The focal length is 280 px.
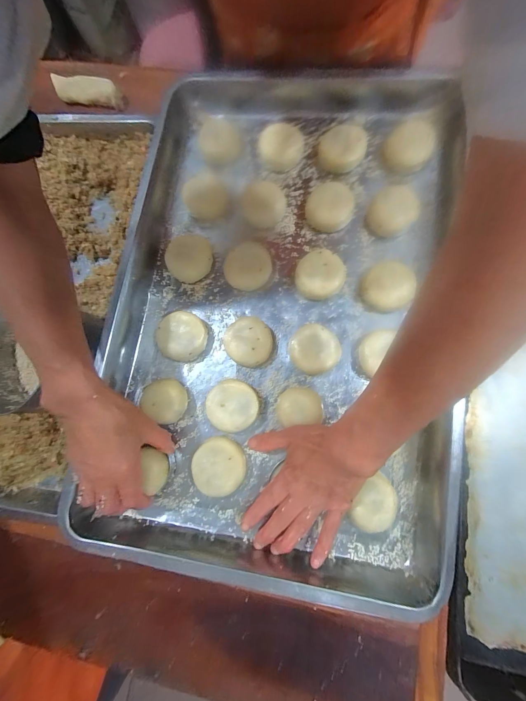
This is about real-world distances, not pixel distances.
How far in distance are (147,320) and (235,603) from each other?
372mm

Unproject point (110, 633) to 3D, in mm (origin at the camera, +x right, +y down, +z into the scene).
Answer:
(-192, 356, 353)

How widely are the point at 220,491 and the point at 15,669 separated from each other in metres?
0.383

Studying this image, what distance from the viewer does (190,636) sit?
34.6cm

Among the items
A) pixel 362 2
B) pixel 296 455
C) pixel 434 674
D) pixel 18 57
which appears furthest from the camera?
pixel 362 2

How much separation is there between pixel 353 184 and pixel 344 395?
0.280 meters

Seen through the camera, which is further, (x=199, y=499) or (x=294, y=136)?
(x=294, y=136)

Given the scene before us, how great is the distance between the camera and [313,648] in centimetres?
33.1

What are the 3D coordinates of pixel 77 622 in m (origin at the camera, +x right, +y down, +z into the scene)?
(-0.233, 0.342, 0.354)

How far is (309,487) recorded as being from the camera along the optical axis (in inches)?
10.93

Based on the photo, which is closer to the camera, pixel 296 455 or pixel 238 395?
pixel 296 455

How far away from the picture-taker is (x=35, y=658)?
1.255ft

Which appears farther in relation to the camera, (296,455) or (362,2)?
(362,2)

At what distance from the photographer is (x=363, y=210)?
1.206 ft

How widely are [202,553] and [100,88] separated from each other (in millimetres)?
736

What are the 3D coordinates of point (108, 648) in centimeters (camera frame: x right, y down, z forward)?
(-19.2, 37.1, 34.9)

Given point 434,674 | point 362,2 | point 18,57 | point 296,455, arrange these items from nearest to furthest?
point 18,57 → point 296,455 → point 434,674 → point 362,2

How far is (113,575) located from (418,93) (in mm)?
748

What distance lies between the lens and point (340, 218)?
34.9 centimetres

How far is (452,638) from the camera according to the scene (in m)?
0.320

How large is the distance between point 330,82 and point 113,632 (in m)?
0.787

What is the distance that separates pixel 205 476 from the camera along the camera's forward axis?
309 millimetres

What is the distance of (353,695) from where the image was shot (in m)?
0.319
